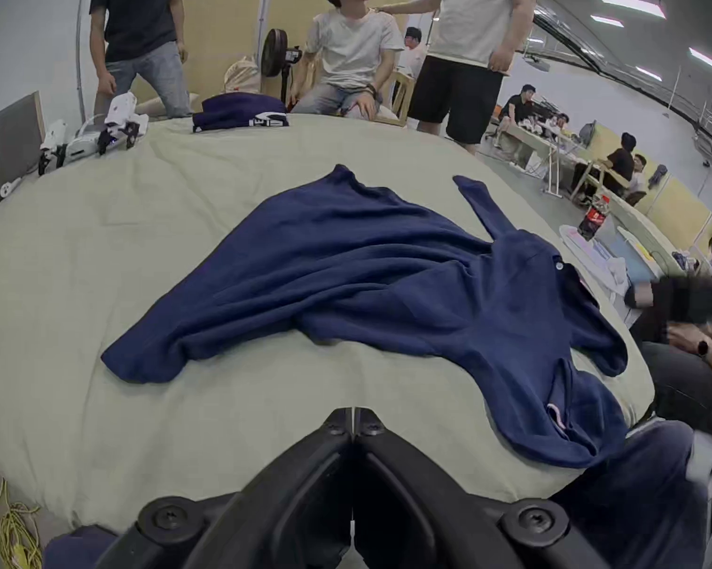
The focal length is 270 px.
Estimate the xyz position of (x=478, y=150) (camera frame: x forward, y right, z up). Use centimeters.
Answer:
(302.8, 161.3, 178.3)

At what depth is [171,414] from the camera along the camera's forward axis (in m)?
0.169

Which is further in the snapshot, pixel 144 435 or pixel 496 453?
pixel 496 453

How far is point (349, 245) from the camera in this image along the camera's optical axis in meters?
0.333

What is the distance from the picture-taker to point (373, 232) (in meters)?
0.357

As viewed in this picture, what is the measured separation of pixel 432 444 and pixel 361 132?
87.8cm

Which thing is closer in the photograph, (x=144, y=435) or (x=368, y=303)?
(x=144, y=435)

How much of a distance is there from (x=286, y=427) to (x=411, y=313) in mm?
164

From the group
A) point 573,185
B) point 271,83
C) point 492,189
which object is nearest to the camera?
point 492,189

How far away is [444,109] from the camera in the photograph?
3.771 feet

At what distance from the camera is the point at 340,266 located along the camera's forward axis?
0.969 ft

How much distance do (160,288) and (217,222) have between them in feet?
0.434

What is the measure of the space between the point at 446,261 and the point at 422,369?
0.144 metres

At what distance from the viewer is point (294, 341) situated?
0.792 feet

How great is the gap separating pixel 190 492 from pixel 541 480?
0.311m

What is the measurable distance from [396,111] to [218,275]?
1.556 m

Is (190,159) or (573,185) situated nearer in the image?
(190,159)

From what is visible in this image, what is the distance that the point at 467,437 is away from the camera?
200 mm

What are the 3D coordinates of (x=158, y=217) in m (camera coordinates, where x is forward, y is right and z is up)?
(0.334, -0.306, 0.108)

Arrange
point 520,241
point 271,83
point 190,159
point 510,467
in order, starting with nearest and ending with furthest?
point 510,467, point 520,241, point 190,159, point 271,83

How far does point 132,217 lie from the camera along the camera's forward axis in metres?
0.327

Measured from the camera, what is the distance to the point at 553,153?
2.485 m

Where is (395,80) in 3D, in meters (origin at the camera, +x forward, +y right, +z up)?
(1.197, 0.223, 1.141)
